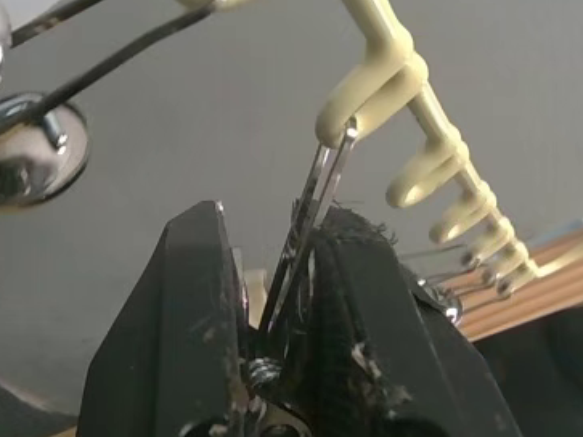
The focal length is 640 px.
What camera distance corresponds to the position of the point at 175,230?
0.082 meters

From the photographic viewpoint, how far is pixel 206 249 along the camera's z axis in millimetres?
78

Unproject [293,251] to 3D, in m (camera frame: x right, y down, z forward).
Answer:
(0.000, 0.004, 0.085)

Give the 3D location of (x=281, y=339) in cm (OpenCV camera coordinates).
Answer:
(-0.2, 1.6, 8.4)

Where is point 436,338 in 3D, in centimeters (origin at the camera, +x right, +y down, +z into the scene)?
(1.5, 1.3, 7.2)

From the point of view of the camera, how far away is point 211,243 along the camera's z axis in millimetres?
80

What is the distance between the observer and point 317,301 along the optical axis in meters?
0.080

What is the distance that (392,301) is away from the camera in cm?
7.3

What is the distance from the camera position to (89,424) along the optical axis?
0.061 meters

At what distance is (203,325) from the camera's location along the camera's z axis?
0.221 ft

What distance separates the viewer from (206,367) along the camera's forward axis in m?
0.063

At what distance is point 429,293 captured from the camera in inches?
3.08

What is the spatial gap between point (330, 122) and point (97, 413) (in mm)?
53
